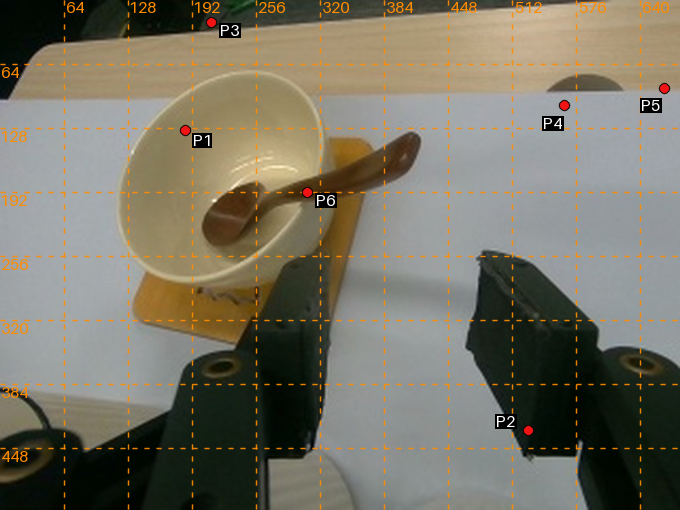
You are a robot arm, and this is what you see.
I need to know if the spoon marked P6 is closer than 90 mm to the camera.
No.

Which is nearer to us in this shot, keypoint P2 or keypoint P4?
Keypoint P2.

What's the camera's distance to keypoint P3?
1454 mm.

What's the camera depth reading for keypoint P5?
263 mm.

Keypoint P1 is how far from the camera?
274 mm.

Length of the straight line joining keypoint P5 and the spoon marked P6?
228 mm.

